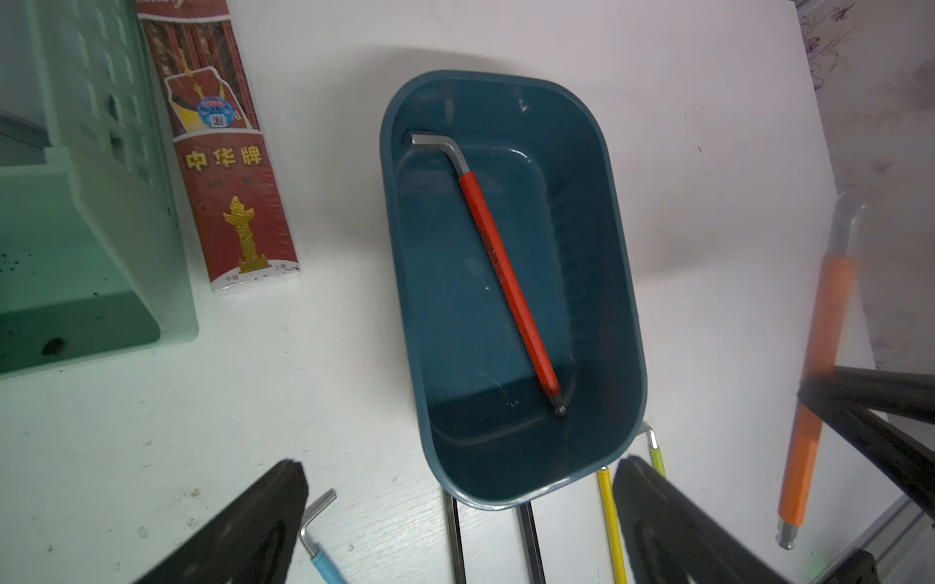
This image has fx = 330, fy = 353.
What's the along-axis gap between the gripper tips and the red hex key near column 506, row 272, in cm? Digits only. 17.6
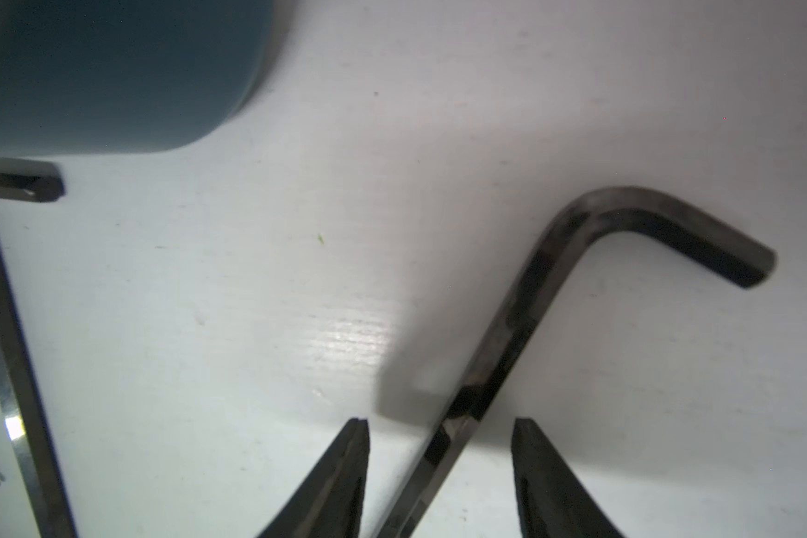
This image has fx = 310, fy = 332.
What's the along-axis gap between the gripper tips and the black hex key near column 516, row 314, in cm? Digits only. 1.1
